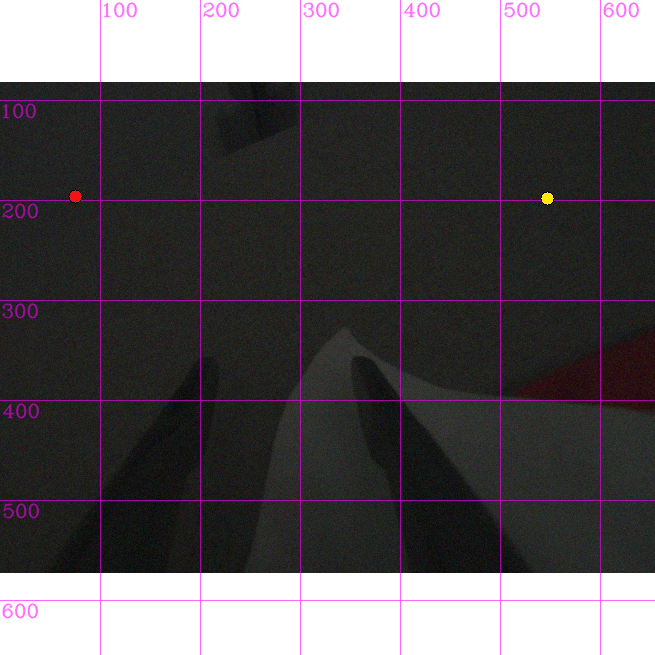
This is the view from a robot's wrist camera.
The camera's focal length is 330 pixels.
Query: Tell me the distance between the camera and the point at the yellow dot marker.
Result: 17.3 centimetres
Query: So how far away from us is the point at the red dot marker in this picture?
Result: 35.7 centimetres
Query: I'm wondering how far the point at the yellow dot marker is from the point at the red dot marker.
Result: 44.7 centimetres
